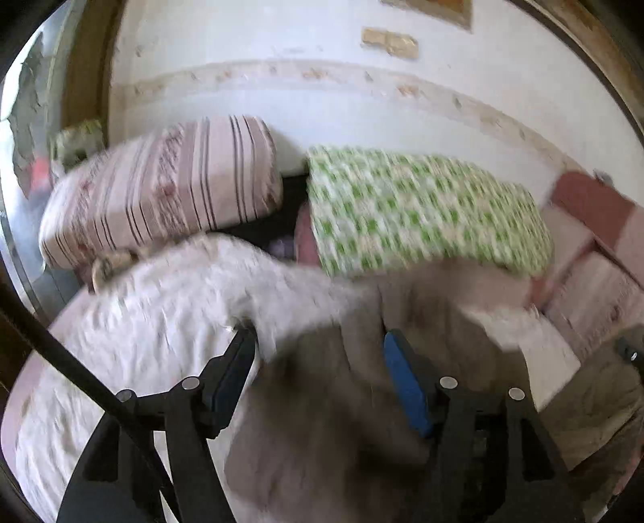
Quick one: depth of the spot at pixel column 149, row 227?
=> Maybe 48.5 cm.
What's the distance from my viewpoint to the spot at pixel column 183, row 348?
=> It's roughly 37.7 cm from the lens.
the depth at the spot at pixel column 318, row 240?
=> 53.9 cm.
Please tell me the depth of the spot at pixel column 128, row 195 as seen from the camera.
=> Depth: 43.8 cm.
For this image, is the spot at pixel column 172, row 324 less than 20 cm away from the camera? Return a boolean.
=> False
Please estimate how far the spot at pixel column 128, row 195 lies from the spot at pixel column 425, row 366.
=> My estimate is 64.2 cm.
